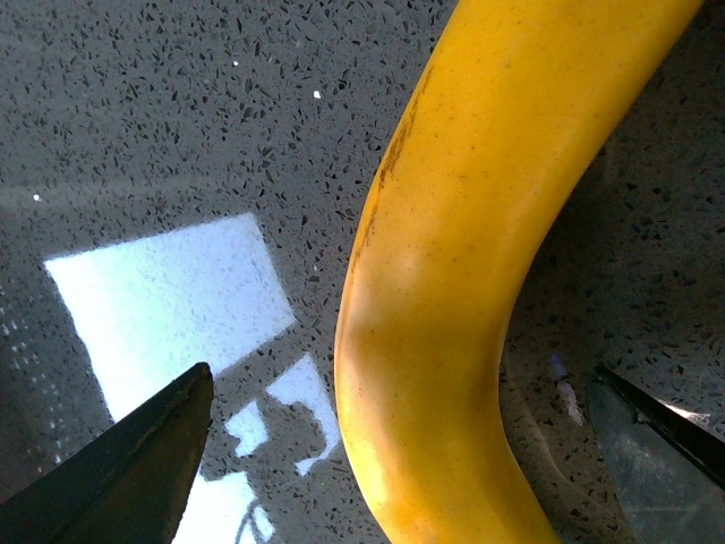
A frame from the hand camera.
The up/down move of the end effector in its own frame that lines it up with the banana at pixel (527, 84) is 60mm up.
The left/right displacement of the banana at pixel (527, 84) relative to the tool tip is 20mm right.
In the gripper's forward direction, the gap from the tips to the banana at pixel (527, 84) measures 5mm.
